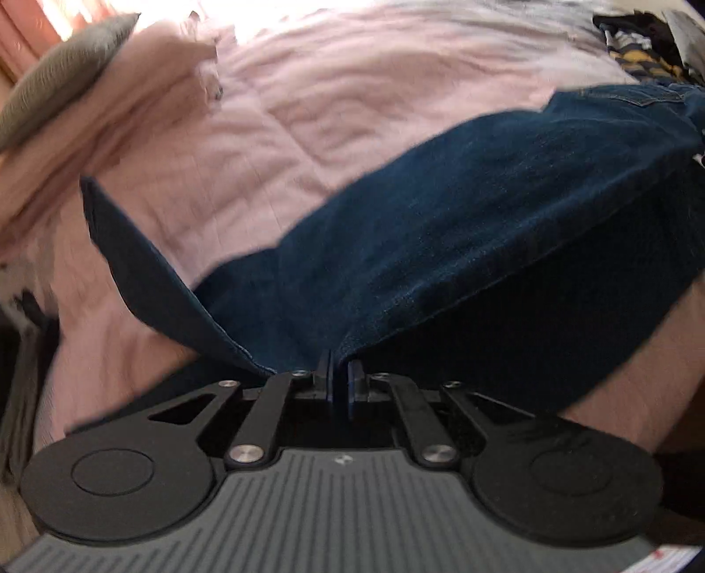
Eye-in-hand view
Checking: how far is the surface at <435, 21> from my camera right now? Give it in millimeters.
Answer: 478 millimeters
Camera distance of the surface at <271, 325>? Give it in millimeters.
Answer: 244 millimeters
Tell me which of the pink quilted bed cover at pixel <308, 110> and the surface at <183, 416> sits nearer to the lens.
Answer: the surface at <183, 416>
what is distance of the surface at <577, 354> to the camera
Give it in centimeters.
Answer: 17.3 centimeters
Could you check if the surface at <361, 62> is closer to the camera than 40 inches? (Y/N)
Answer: Y
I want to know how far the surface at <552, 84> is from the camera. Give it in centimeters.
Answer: 33.9 centimeters
